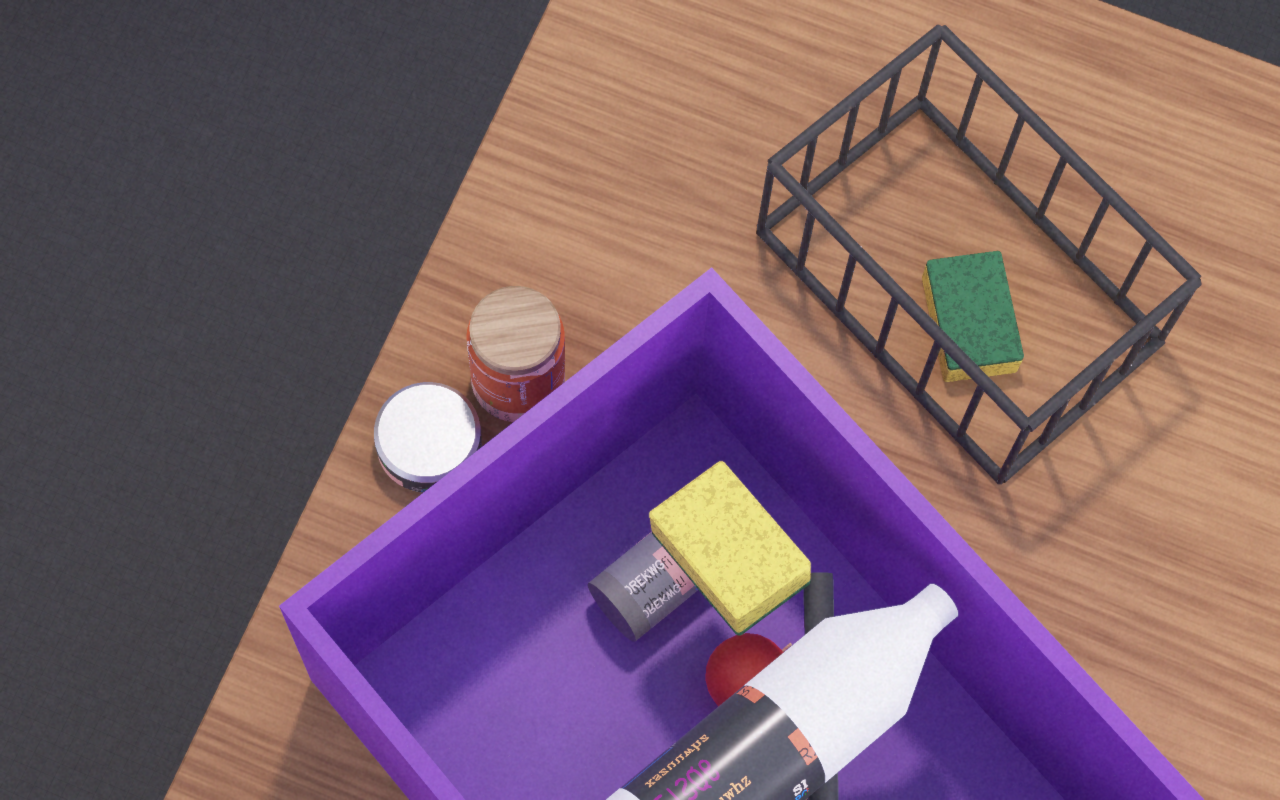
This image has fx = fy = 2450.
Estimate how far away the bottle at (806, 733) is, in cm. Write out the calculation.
Real size ≈ 8.5 cm
Edge pixels: (758, 674), (837, 770)
Size in the image = √((837 - 758)² + (770 - 674)²) = 124 px
Distance from the camera = focal length · real size / size in the image = 2450 · 8.5 / 124 = 167.9 cm
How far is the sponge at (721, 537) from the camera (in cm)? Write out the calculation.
Real size ≈ 11.1 cm
Edge pixels: (681, 489), (779, 606)
Size in the image = √((779 - 681)² + (606 - 489)²) = 153 px
Distance from the camera = focal length · real size / size in the image = 2450 · 11.1 / 153 = 177.7 cm
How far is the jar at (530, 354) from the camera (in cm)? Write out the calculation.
Real size ≈ 7.5 cm
Edge pixels: (468, 354), (564, 354)
Size in the image = 564 - 468 = 96 px
Distance from the camera = focal length · real size / size in the image = 2450 · 7.5 / 96 = 191.4 cm
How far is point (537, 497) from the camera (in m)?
1.910
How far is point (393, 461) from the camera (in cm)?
194.4
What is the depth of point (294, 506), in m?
2.897
